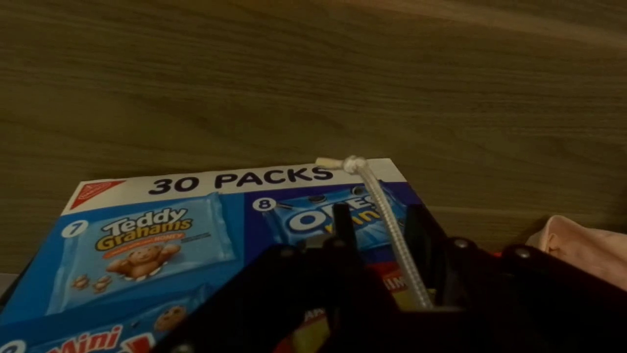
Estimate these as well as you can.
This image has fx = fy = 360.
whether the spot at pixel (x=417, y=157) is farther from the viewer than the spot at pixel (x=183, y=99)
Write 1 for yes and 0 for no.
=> 1
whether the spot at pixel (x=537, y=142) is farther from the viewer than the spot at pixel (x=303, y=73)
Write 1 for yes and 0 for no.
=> 1
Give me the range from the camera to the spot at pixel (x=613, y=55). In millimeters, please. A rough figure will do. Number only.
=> 269
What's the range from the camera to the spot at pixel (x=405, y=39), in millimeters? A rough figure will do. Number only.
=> 244
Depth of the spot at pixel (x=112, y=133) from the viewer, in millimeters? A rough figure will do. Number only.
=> 253
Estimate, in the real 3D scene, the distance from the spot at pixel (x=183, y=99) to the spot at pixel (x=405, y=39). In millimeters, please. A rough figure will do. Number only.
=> 157
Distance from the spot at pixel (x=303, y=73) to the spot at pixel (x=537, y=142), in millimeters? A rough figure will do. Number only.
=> 208
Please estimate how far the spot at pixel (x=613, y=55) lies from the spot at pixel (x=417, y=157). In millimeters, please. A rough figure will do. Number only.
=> 159
